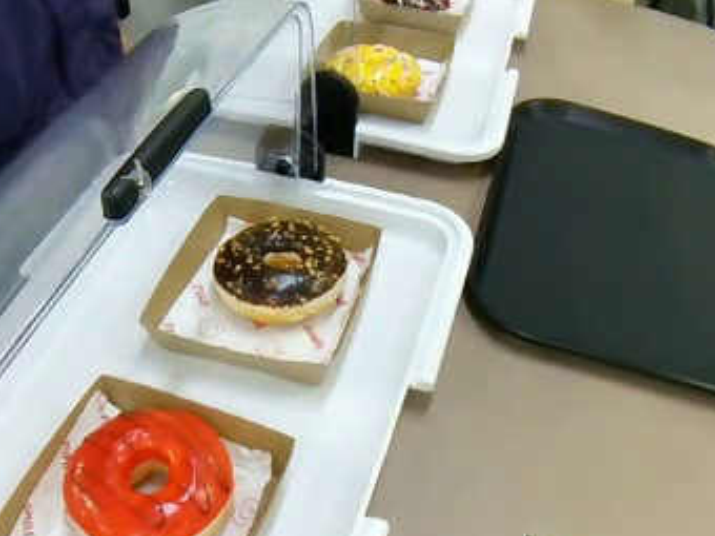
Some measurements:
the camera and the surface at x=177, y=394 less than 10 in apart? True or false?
false
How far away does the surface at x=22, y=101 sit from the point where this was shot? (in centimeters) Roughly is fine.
roughly 62 cm
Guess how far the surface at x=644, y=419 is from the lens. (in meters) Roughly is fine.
roughly 0.50 m
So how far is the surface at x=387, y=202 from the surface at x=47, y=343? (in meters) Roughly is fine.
roughly 0.28 m
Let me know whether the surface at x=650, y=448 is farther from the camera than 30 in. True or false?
false
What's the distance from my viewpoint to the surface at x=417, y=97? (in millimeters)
roughly 747 mm
